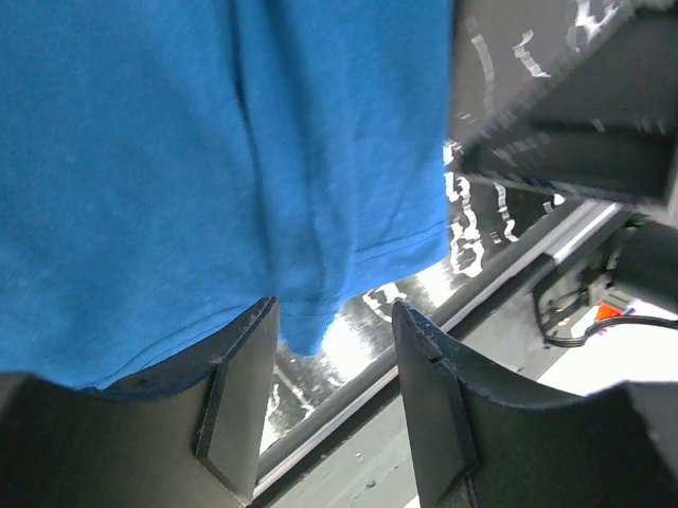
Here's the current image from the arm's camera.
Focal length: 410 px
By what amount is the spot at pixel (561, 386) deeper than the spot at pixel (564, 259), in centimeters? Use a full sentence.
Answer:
Relative to the camera, the spot at pixel (561, 386) is deeper than the spot at pixel (564, 259) by 8.0 cm.
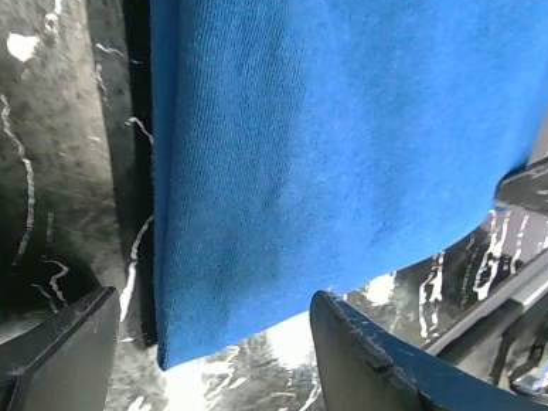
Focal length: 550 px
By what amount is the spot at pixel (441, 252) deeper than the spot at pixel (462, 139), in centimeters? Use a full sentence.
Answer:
Relative to the camera, the spot at pixel (441, 252) is deeper than the spot at pixel (462, 139) by 5.0 cm.
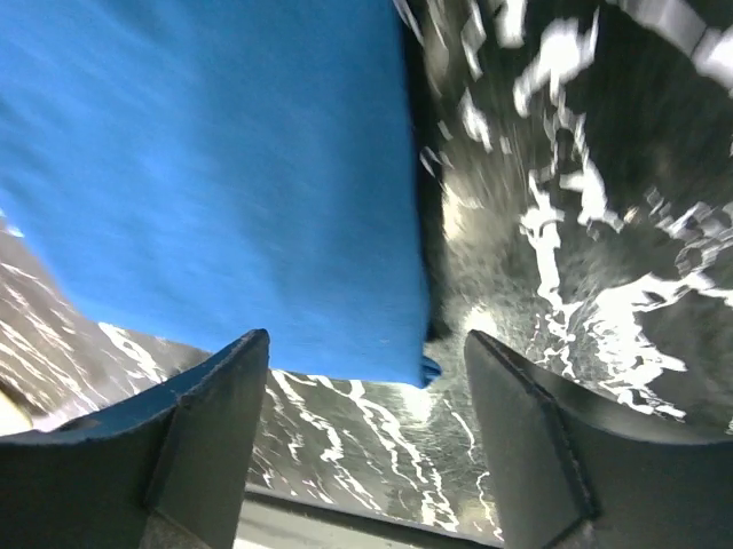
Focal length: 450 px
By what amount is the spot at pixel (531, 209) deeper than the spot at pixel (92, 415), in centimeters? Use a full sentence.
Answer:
Relative to the camera, the spot at pixel (531, 209) is deeper than the spot at pixel (92, 415) by 5.6 cm.
